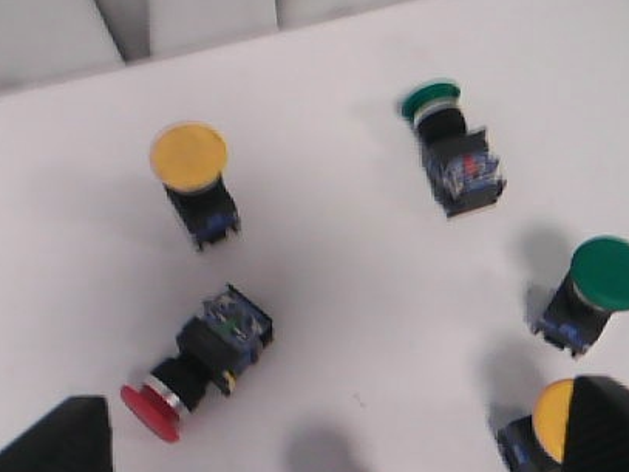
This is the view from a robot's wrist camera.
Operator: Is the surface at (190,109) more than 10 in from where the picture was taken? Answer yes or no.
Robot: yes
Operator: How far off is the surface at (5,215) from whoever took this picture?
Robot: about 18.0 in
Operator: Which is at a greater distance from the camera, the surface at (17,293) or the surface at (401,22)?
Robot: the surface at (401,22)
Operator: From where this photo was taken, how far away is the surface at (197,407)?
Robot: about 15.9 in
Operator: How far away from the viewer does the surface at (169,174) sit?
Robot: about 14.9 in
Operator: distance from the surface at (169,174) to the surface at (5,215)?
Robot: about 5.3 in
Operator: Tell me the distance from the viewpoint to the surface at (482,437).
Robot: about 15.6 in
